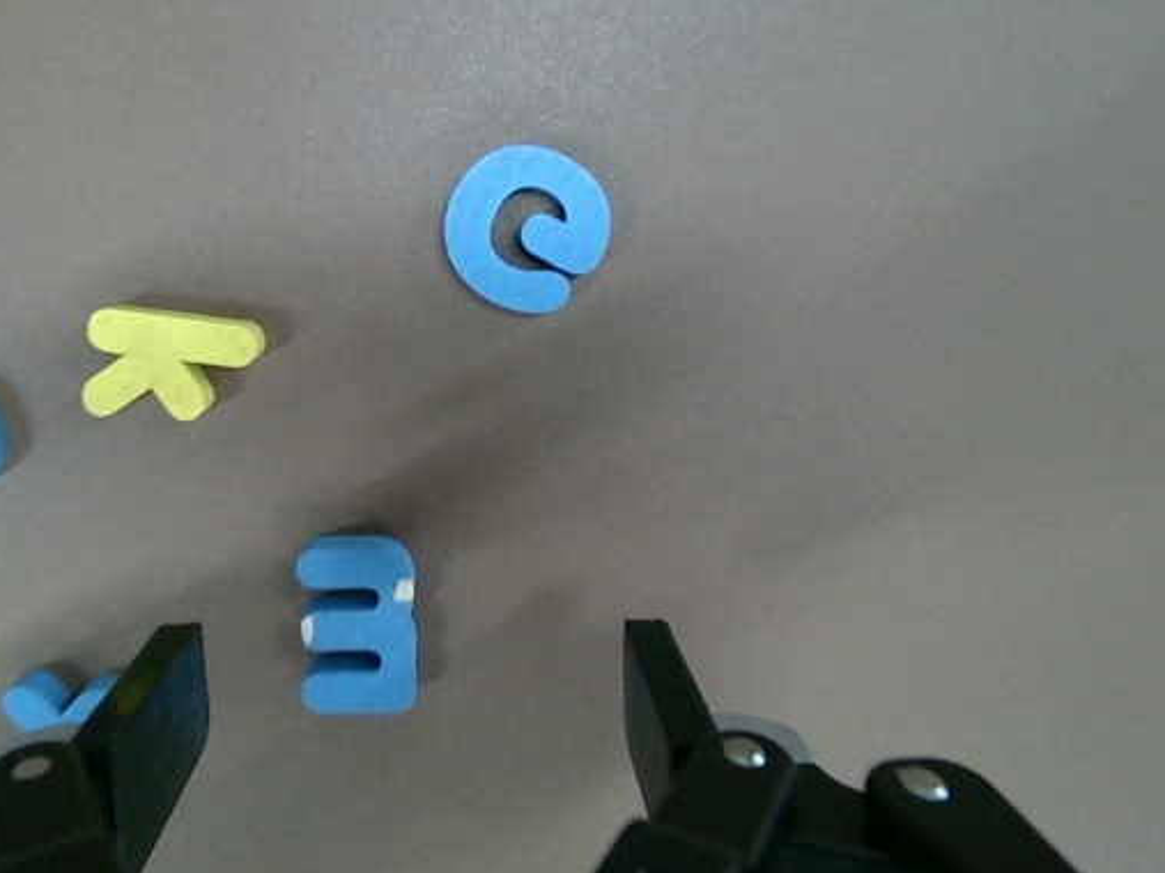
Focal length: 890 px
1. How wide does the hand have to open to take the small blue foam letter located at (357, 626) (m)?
0.023 metres
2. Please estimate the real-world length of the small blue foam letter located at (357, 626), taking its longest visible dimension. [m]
0.038 metres
